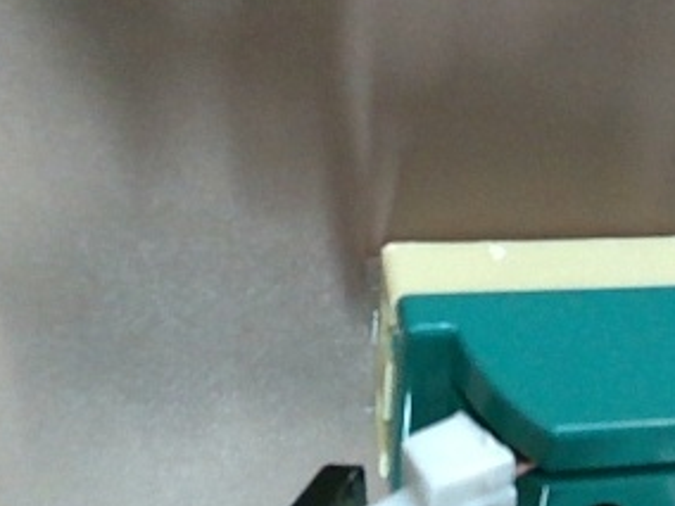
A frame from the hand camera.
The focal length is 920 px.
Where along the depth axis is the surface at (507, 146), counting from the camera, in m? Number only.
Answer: 0.156
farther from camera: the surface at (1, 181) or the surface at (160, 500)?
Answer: surface at (160, 500)
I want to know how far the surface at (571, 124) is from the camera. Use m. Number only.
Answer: 0.154
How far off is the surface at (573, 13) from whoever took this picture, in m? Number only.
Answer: 0.143
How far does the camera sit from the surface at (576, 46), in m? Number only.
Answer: 0.146
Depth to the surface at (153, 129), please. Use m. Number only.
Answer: 0.152
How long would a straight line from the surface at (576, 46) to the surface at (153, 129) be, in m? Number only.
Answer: 0.070
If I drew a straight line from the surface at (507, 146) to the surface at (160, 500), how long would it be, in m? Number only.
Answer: 0.105
